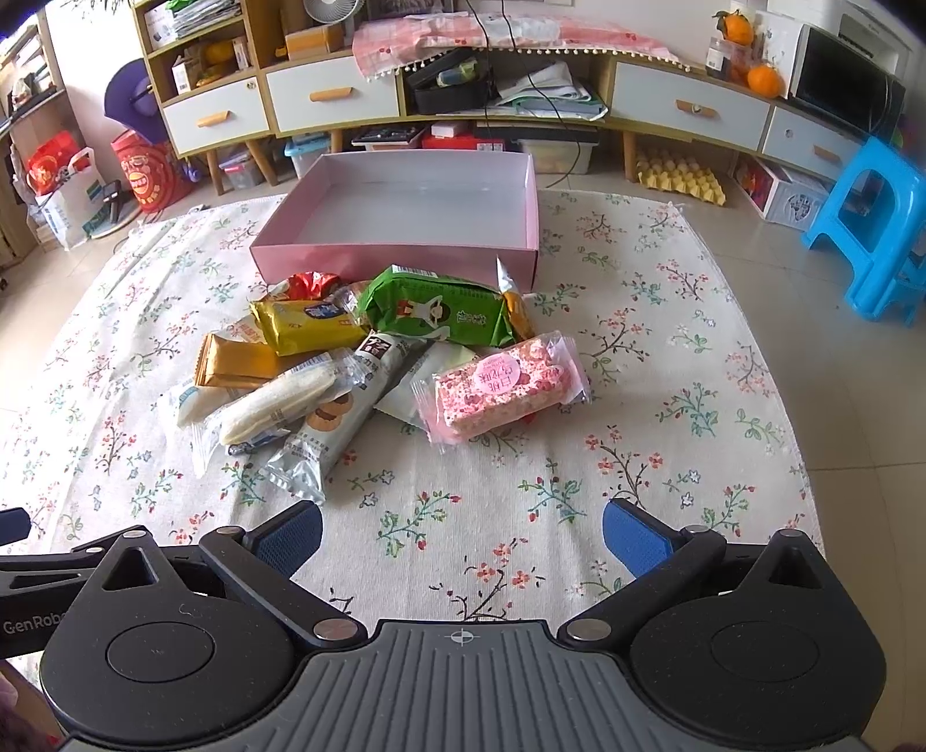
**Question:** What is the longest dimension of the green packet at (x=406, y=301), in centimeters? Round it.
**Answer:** 10 centimeters.

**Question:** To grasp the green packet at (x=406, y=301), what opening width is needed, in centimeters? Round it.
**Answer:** 4 centimeters.

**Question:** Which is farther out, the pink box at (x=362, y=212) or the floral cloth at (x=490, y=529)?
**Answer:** The pink box.

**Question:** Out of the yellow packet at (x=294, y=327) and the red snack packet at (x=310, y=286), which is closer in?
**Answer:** The yellow packet.

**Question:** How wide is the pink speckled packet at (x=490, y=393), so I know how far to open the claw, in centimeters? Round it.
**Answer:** 4 centimeters.

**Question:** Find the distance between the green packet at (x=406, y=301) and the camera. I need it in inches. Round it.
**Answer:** 11 inches.

